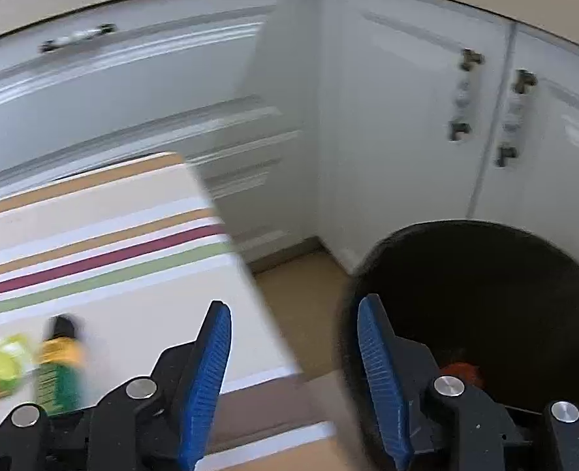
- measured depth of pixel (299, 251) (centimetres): 103.5
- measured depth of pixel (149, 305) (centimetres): 22.2
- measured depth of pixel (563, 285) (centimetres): 33.1
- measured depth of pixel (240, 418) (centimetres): 17.1
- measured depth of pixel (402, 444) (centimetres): 7.0
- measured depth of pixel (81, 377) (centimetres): 18.4
